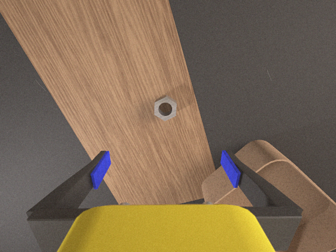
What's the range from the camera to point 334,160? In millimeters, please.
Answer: 278 mm
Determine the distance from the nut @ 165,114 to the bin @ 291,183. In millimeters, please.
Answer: 272 mm
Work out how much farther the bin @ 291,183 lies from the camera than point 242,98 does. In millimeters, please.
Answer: 56 mm
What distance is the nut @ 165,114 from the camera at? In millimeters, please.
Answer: 239 mm
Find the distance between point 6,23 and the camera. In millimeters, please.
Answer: 207 mm
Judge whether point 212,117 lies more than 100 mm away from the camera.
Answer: yes
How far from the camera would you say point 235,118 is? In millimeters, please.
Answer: 251 mm
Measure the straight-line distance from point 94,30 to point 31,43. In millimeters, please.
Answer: 92 mm
